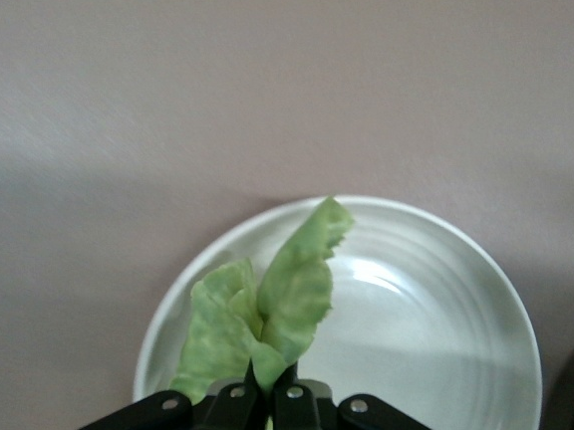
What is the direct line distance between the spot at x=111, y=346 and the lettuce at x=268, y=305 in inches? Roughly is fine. 4
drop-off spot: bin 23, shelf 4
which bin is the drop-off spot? bin 23
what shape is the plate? round
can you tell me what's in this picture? a black gripper is holding a piece of green lettuce over a round whitish plate on a plain, pinkish-grey surface.
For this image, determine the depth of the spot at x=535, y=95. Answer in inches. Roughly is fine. 8
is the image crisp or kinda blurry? a bit soft and blurry
